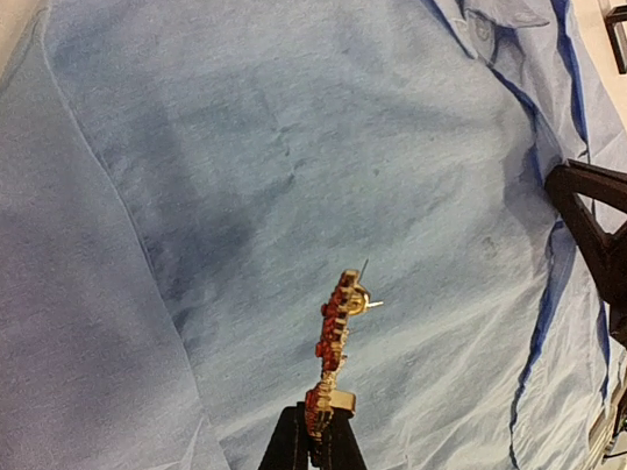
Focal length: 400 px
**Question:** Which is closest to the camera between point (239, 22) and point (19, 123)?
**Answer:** Point (19, 123).

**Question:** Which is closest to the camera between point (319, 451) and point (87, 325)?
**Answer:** Point (319, 451).

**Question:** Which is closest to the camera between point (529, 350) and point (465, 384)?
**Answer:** Point (465, 384).

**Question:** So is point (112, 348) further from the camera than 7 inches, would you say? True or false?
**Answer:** False.

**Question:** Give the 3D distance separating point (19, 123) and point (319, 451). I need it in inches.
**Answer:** 5 inches.

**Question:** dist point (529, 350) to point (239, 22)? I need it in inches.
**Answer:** 11 inches.

